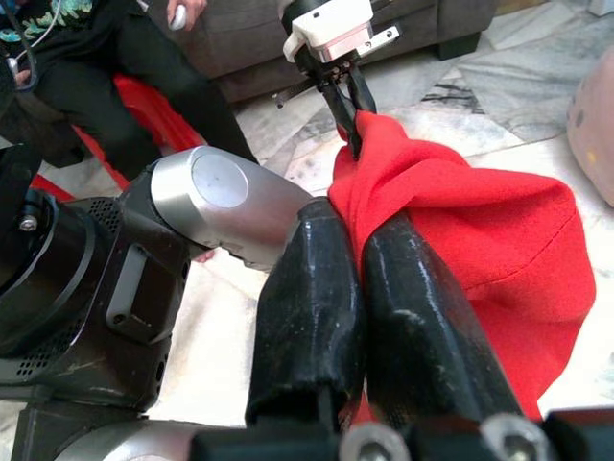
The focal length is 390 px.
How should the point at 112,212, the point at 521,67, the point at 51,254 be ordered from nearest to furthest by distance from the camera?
the point at 51,254 < the point at 112,212 < the point at 521,67

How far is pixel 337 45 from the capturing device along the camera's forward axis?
292 millimetres

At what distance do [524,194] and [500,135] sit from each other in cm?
107.0

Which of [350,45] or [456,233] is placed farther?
[350,45]

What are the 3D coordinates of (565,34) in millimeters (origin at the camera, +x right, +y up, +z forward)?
(772, 570, 1163)

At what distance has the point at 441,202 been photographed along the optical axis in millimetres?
80

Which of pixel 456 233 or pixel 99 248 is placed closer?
pixel 456 233

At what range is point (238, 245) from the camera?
1.074ft

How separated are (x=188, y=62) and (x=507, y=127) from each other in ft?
2.709

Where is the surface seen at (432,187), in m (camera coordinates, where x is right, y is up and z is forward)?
(0.025, 0.007, 0.078)

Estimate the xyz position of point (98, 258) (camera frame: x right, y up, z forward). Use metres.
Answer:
(-0.125, -0.020, 0.231)

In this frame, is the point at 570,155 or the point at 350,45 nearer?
the point at 350,45

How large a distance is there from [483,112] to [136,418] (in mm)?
1117

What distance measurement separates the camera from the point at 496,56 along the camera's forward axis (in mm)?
1191

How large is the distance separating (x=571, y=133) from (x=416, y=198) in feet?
3.390

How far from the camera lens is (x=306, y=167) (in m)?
1.146

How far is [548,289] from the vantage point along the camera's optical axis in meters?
0.093

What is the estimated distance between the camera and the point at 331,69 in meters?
0.338

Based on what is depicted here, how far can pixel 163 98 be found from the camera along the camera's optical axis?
0.957m

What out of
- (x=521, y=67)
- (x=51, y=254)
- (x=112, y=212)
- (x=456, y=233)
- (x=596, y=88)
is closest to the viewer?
(x=456, y=233)

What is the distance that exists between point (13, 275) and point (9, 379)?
0.059 metres

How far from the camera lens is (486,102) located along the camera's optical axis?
109.9cm

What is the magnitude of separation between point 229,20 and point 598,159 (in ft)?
3.157
